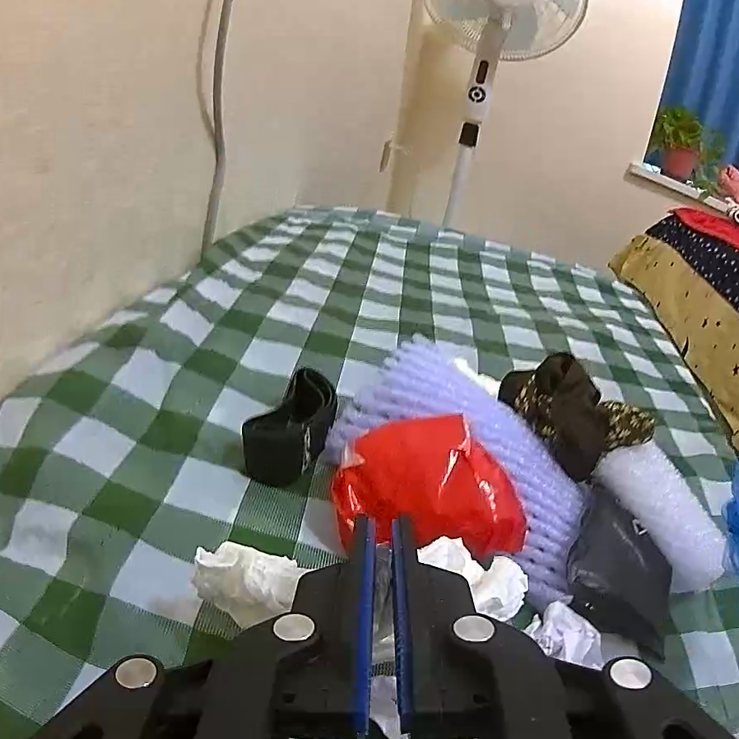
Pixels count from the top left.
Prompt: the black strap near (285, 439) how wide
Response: Approximately 30 millimeters

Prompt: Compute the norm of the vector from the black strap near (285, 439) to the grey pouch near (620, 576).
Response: Approximately 161 millimeters

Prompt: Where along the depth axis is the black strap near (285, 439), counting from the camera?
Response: Approximately 222 millimeters

